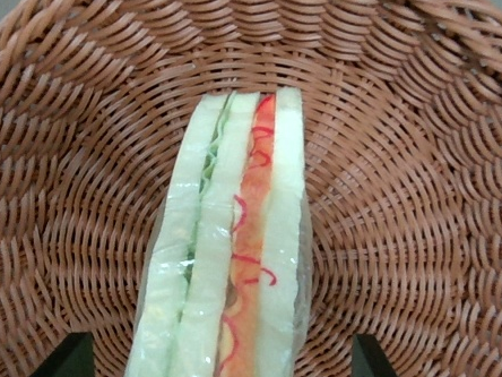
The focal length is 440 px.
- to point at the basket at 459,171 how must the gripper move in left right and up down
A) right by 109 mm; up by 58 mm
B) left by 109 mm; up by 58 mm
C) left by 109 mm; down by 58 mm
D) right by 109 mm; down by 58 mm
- A)
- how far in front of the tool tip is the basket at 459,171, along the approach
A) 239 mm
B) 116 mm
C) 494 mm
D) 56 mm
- D)
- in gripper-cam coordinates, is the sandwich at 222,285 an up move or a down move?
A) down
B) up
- B)
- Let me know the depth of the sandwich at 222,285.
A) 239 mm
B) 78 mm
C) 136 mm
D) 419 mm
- C)
